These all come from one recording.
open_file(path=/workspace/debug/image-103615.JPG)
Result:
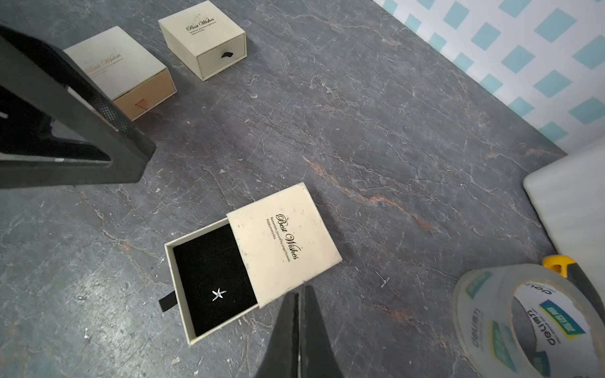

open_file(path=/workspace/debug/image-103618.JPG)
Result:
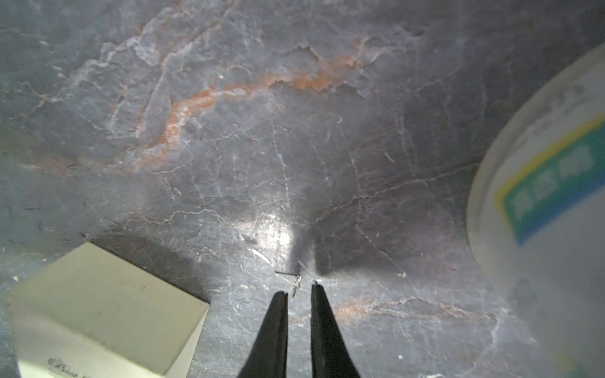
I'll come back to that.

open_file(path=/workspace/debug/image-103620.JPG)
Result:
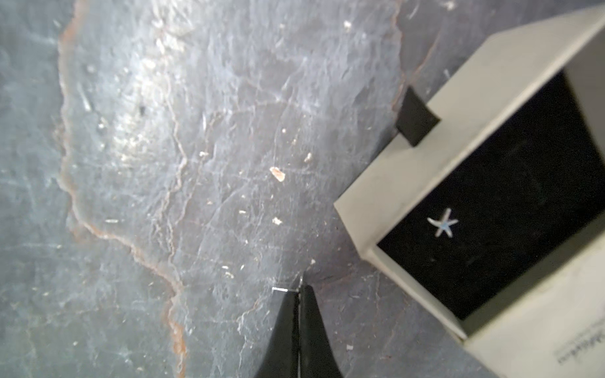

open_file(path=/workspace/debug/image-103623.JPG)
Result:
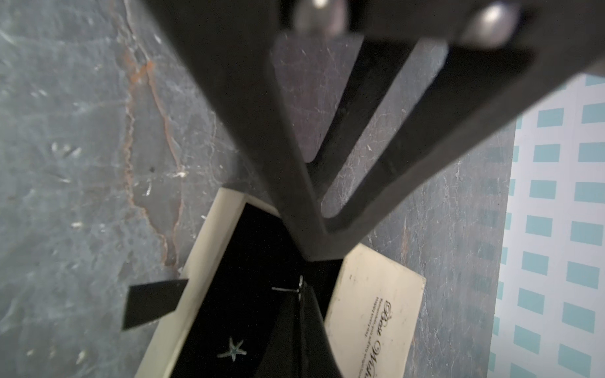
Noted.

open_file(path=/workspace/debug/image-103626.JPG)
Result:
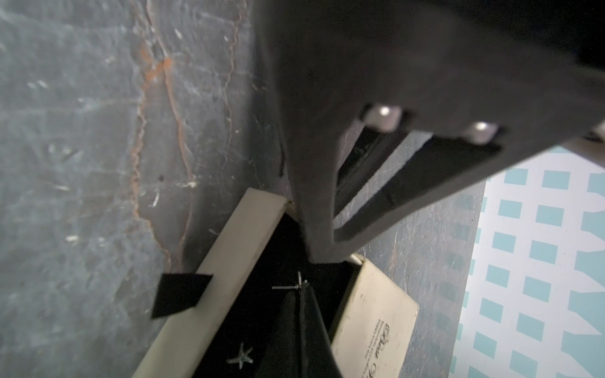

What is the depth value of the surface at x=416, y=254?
Around 0.244m.
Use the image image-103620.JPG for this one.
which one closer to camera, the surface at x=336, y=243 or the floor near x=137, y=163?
The floor near x=137, y=163 is the nearer one.
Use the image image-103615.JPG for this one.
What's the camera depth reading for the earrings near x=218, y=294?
Roughly 0.185m from the viewpoint.
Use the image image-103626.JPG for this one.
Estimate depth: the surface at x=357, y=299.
I'd estimate 0.105m.
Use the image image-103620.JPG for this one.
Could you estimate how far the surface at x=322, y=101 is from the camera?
0.078m, roughly.
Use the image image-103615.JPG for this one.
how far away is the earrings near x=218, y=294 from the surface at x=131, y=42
Roughly 0.287m.
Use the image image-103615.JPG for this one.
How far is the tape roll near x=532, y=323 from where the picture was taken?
Its depth is about 0.242m.
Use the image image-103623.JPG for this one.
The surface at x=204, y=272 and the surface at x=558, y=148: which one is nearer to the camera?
The surface at x=204, y=272, I think.
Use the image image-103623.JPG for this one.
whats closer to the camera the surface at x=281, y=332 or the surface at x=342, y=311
It's the surface at x=281, y=332.
